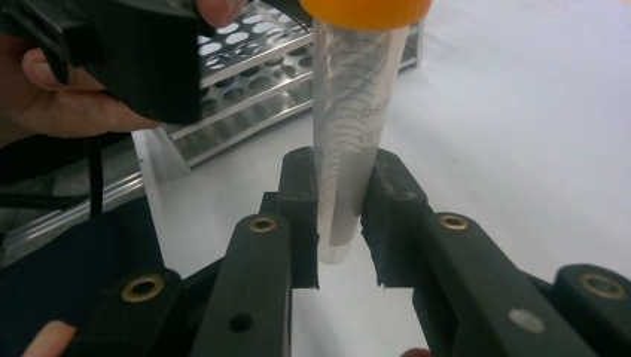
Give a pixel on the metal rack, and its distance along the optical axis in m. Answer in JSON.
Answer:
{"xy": [253, 82], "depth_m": 0.267}

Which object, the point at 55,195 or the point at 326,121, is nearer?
the point at 326,121

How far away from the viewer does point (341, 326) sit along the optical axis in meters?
0.174

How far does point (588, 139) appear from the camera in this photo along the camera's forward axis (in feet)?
0.744

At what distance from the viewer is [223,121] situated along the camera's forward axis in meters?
0.271

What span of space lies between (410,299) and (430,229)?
12.2cm

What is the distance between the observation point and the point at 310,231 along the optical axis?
0.078 m

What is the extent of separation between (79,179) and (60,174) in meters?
0.105

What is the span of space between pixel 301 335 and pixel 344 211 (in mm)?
112

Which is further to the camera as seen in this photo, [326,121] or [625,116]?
[625,116]

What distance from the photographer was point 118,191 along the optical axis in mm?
1165

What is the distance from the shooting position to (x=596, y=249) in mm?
178

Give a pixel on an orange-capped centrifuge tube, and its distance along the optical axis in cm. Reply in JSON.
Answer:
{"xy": [347, 149], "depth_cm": 7.6}

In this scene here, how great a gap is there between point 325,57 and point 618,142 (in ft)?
0.856

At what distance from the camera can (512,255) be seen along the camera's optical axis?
7.22 inches

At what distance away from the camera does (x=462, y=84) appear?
0.288m

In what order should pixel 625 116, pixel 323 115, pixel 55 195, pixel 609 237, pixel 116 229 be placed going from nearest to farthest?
pixel 323 115
pixel 609 237
pixel 625 116
pixel 116 229
pixel 55 195

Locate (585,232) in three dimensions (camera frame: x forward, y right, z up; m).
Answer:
(0.185, 0.156, -0.031)

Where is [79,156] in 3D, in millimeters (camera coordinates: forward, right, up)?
(1266, -928, 84)
